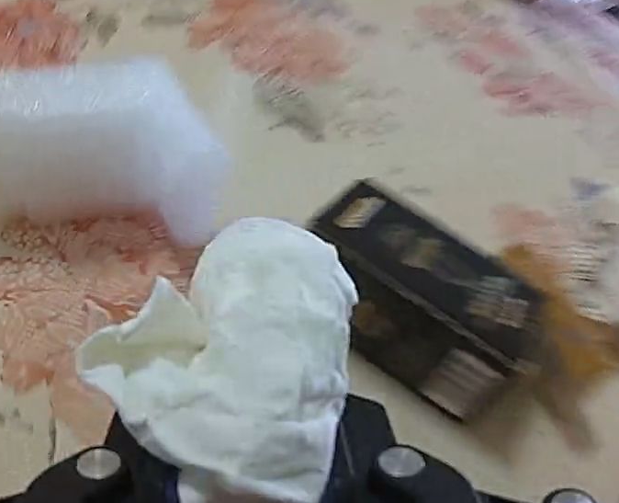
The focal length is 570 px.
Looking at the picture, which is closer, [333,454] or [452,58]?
[333,454]

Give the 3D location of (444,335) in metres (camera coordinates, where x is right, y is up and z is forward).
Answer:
(0.042, -0.026, 0.172)

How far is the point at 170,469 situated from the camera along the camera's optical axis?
0.263ft

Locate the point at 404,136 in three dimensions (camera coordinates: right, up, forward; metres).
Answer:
(0.055, 0.064, 0.314)

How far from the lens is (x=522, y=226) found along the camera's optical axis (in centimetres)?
28.3

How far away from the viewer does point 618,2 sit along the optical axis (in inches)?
161.38

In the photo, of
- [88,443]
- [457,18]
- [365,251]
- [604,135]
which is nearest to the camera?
[88,443]

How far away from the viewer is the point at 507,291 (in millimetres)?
184

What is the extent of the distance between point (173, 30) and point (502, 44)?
310 mm

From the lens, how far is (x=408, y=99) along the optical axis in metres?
0.347

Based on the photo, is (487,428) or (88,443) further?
(487,428)

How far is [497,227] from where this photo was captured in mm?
277

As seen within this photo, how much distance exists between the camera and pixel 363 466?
0.278ft

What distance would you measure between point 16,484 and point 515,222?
25.5 cm

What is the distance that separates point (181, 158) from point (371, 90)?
18.4 cm

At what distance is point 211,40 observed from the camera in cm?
33.9

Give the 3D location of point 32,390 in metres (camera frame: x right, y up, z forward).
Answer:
(-0.084, -0.044, 0.155)

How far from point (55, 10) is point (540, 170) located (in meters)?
0.331

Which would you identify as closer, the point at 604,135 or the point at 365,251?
the point at 365,251

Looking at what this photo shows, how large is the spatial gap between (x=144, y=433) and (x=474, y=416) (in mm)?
143

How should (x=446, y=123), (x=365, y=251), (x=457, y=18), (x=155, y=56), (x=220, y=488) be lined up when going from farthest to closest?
(x=457, y=18) → (x=446, y=123) → (x=155, y=56) → (x=365, y=251) → (x=220, y=488)

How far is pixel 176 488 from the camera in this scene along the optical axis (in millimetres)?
78

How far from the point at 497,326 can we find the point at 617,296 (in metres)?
0.086
